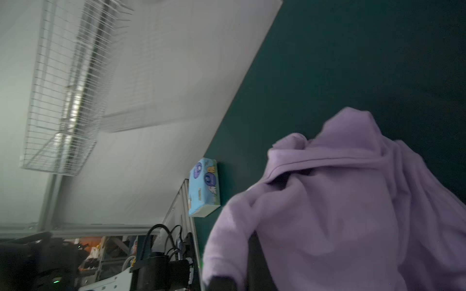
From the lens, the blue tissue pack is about 44 cm away.
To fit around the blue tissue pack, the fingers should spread 9 cm.
